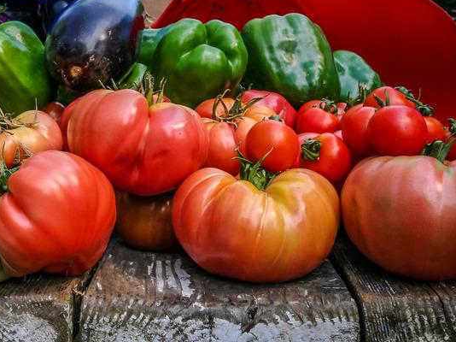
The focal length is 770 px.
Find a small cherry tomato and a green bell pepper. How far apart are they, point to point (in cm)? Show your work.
Small cherry tomato: pixel (398, 131), depth ≈ 51.4 cm
Green bell pepper: pixel (2, 68), depth ≈ 68.9 cm
Difference across the image ≈ 30.3 cm
Depth difference = 68.9 − 51.4 = 17.5 cm
Distance = √(difference across the image² + depth difference²) = √(30.3² + 17.5²) = 35.0 cm
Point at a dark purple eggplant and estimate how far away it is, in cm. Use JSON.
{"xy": [95, 38], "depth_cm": 66.7}
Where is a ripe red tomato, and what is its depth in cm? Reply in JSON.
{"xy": [256, 223], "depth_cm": 48.7}
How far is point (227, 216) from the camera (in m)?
0.492
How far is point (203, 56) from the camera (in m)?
0.721
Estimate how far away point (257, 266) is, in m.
0.486
